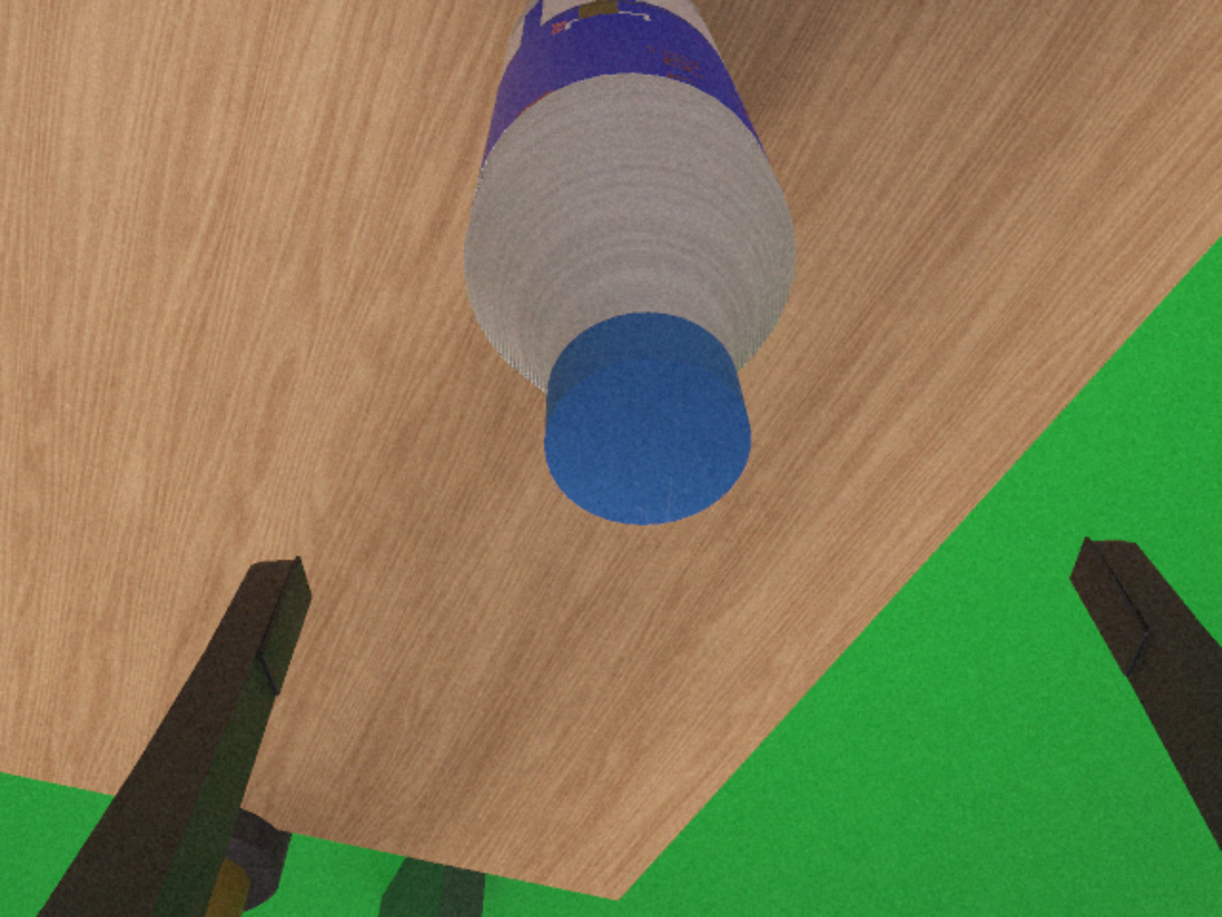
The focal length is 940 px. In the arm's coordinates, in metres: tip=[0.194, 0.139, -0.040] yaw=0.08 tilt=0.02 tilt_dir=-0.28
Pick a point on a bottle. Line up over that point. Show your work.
Bottle: pixel (629, 251)
Going straight down, the gripper lands at: (682, 507)
Offset right in the image ≈ -0.006 m
Offset up in the image ≈ 0.029 m
Image right, in the arm's axes = (cos(yaw), sin(yaw)) = (cos(0.08), sin(0.08)) = (0.997, 0.080)
Image up, in the arm's axes = (-sin(yaw), cos(yaw)) = (-0.080, 0.997)
Move = offset right × image right + offset up × image up = -0.006 × (0.997, 0.080) + 0.029 × (-0.080, 0.997) = (-0.008, 0.028) m
New position = tip + move = (0.194, 0.139) + (-0.008, 0.028) = (0.186, 0.167) m
Length of the move = √((-0.008)² + 0.028²) = 0.029 m
Lined up already (within 0.02 m)? 0.029 ≥ 0.02, so no
